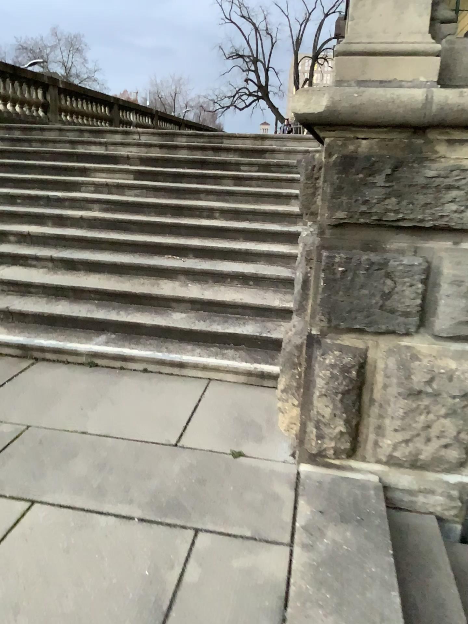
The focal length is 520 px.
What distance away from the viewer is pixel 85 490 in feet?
7.78

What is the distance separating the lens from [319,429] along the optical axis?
2502 mm

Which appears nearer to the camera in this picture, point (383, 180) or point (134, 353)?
point (383, 180)

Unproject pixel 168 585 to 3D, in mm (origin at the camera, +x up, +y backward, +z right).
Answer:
(-1022, -1888, -237)

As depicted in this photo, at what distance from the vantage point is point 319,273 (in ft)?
7.88

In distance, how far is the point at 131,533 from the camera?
6.95 ft

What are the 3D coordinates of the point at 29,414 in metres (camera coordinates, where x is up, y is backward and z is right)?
(-0.64, -3.04, -1.20)

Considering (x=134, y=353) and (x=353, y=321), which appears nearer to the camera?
(x=353, y=321)

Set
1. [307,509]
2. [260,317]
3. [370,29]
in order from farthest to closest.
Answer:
1. [260,317]
2. [307,509]
3. [370,29]

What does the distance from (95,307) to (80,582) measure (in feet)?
8.68

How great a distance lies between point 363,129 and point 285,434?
5.53 ft

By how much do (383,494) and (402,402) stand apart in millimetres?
503

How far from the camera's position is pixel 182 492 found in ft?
7.87

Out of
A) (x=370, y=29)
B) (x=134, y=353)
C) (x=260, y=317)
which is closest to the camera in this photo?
(x=370, y=29)

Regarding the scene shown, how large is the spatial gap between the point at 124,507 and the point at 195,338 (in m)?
1.83

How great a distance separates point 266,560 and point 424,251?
1.44 metres

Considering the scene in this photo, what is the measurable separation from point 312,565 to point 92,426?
4.89 feet

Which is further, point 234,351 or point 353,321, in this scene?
point 234,351

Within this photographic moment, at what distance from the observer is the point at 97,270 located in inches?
180

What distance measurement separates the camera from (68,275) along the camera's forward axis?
4.50 m

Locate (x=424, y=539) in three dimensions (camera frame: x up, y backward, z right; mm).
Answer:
(-1065, -2357, 871)

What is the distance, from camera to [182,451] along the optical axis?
2.75 m

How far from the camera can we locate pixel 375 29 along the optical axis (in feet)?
6.95
